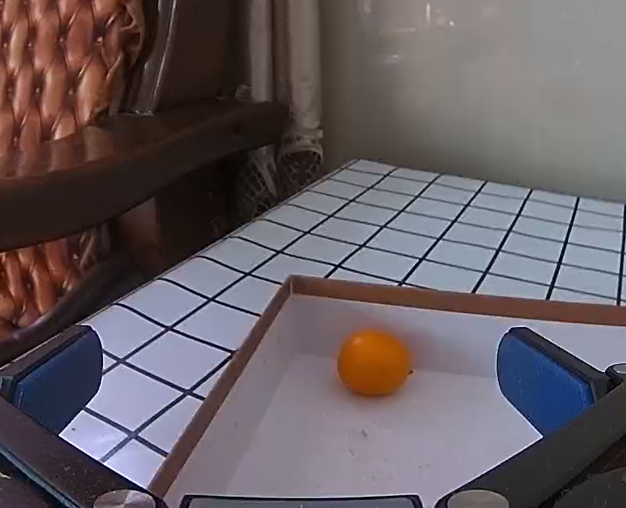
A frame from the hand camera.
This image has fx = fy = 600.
Need the closer of the box at (543, 311) and the surface at (21, 55) to the camera.

the box at (543, 311)

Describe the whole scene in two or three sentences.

A round orange fruit sits in a shallow open box with a white inside and brown edges, on a white surface with a black grid pattern. Gripper fingers reach in from both sides at the bottom of the view. A dark wooden chair with shiny brown upholstery stands on the left, and a pale wall is behind.

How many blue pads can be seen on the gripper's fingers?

There are two blue pads.

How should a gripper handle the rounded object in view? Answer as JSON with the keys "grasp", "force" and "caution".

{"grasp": "close the fingers on opposite sides around its middle", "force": "gentle", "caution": "it may roll or bruise, and the nearby walls should not be bumped"}

